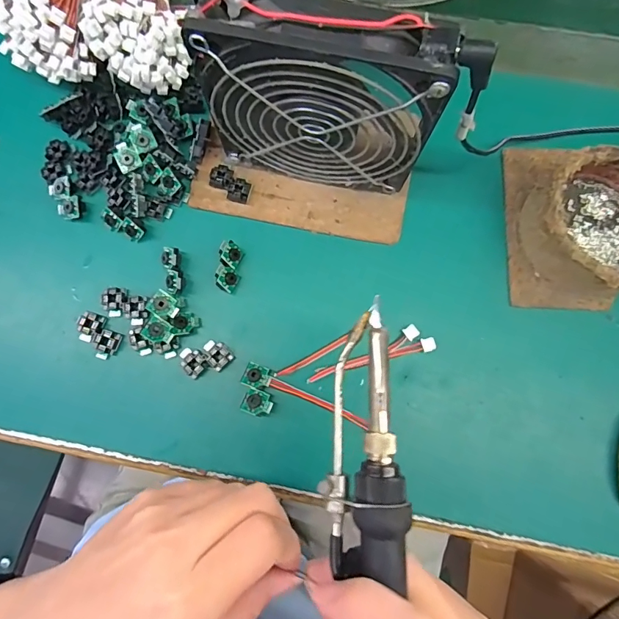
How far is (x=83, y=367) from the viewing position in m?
0.275

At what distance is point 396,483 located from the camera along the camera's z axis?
173mm

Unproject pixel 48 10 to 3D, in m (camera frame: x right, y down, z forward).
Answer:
(-0.161, -0.184, 0.250)

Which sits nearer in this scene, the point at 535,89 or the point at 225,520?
the point at 225,520

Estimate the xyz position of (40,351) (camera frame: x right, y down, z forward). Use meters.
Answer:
(-0.177, 0.027, 0.280)

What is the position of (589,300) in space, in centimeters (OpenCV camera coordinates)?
(17.8, -0.6, 28.1)

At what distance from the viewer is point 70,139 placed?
0.950ft

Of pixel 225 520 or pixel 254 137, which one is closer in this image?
pixel 225 520

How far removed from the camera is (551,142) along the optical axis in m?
0.297

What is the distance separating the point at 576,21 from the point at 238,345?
1.156 feet

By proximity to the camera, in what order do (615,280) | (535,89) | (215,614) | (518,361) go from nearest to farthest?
(215,614) < (615,280) < (518,361) < (535,89)

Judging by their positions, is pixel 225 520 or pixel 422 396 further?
pixel 422 396

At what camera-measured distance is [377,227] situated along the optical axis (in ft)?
0.941

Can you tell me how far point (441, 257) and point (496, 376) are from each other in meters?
0.082

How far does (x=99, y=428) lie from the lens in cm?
26.9

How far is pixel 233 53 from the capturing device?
0.184 m

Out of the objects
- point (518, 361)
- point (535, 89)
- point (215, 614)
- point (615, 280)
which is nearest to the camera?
point (215, 614)

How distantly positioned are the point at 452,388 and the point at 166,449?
0.182m

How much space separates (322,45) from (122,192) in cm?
17.4

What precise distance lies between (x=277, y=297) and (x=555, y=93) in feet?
0.812

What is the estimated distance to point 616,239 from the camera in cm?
28.2

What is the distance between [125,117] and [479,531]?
35.0 centimetres

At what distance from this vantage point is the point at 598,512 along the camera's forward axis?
0.877ft
